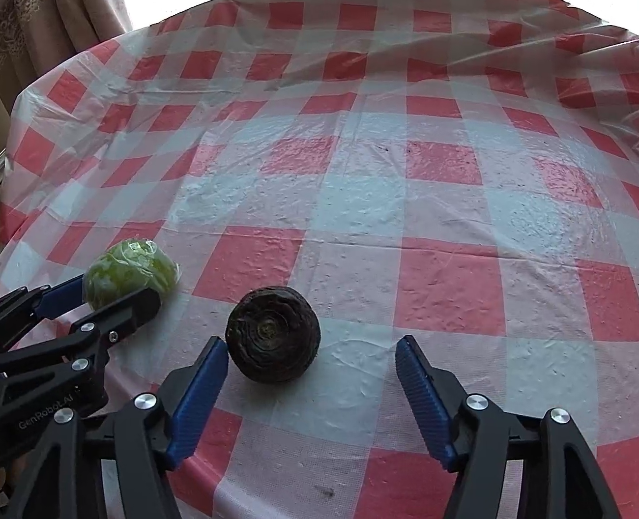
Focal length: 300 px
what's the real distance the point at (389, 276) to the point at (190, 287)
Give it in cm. About 11.4 cm
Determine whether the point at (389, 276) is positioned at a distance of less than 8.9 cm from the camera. No
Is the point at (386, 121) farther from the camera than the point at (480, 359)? Yes
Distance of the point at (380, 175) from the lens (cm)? About 20.6 cm
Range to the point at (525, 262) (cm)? About 14.3 cm
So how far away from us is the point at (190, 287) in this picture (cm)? About 17.0 cm
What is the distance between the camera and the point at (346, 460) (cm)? About 10.2 cm
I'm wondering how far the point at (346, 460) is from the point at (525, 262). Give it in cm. About 13.9 cm
